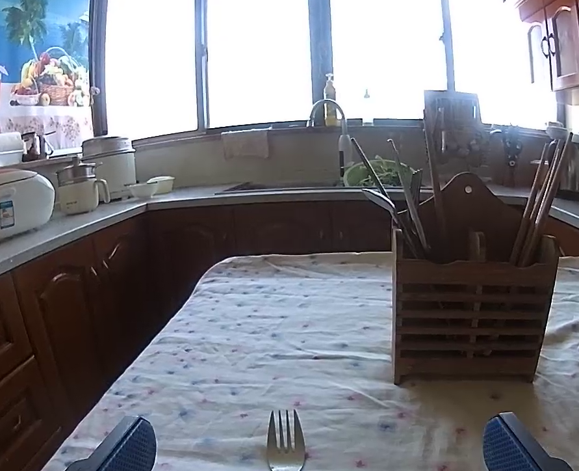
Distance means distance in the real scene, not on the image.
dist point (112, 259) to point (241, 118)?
About 115.7cm, straight-line.
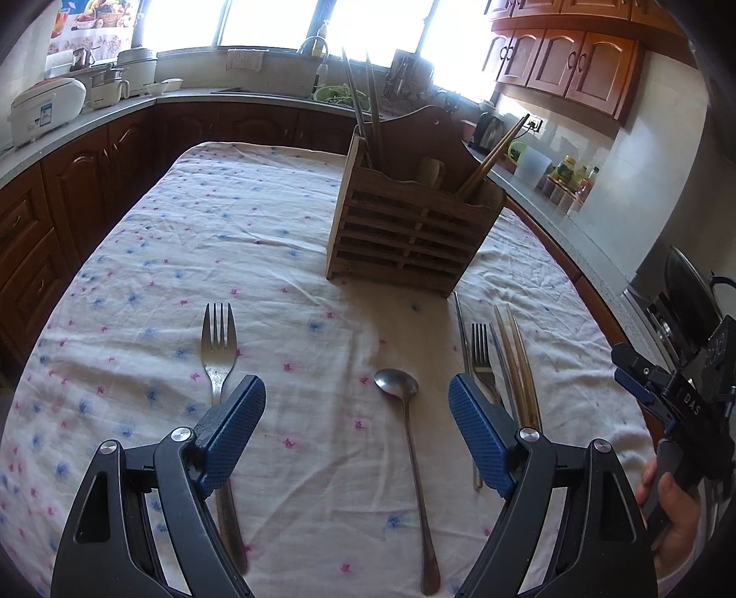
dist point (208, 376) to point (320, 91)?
About 148.8cm, straight-line.
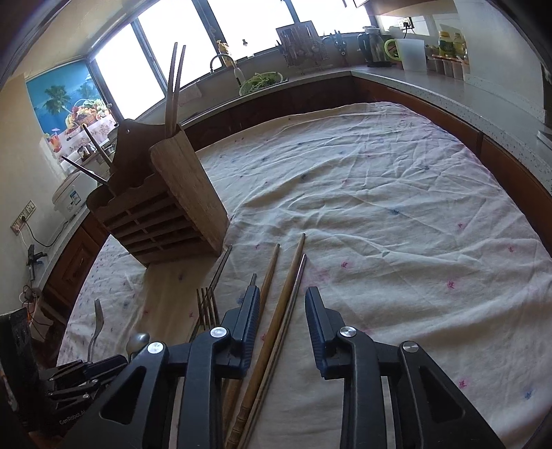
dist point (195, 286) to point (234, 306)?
About 6.0cm, straight-line.
